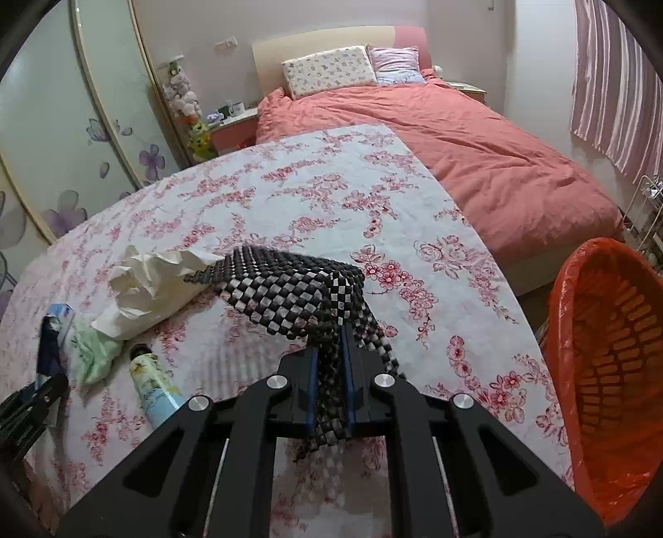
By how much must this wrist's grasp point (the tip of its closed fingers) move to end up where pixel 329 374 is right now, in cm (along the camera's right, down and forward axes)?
(-0.2, 0.8, -2.8)

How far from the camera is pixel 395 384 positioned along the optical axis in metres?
0.071

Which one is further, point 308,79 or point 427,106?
point 308,79

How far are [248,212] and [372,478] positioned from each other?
8.89 inches

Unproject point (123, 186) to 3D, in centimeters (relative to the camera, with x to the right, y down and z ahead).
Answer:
(-128.9, -51.9, 114.1)

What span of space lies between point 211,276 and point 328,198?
13.8cm

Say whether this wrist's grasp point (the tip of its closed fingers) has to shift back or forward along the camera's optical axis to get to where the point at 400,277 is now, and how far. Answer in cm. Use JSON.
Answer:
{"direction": "forward", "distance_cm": 2.9}

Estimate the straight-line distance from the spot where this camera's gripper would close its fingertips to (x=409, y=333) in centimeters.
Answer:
4.2

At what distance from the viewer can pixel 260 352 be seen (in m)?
0.137

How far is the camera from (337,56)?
4.690ft

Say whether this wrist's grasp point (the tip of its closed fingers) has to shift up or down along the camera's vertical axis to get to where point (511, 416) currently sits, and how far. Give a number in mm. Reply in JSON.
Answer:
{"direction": "down", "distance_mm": 40}

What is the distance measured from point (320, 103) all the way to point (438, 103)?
720 millimetres

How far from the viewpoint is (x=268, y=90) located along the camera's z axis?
162.6cm

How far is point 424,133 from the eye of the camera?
90.8cm

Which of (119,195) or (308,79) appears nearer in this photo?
(119,195)

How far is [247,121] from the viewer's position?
1.588 m

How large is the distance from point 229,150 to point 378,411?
82.66 inches

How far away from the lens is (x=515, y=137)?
0.852 meters

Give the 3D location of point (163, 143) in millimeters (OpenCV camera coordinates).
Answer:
(-1377, -1035, 1585)

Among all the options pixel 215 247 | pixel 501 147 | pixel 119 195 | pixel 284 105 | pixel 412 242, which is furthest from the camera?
pixel 284 105

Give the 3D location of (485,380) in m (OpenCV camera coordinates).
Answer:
(0.082, 0.059, 0.109)

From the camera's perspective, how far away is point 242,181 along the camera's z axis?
27.1cm

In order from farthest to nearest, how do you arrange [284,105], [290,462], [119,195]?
1. [284,105]
2. [119,195]
3. [290,462]

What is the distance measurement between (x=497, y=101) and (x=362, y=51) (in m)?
1.654

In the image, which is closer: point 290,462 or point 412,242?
point 290,462

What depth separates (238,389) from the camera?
0.123 meters

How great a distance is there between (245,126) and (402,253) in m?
1.914
